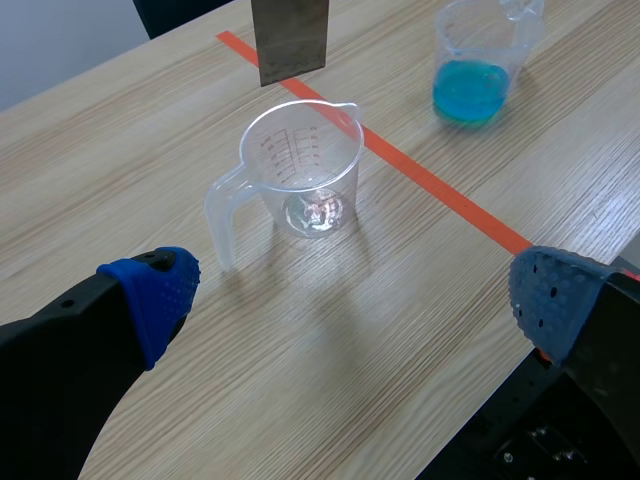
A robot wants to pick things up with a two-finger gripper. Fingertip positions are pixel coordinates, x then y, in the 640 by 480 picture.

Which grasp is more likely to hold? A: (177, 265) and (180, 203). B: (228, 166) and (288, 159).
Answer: B

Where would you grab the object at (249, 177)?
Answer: [[327, 178], [359, 218]]

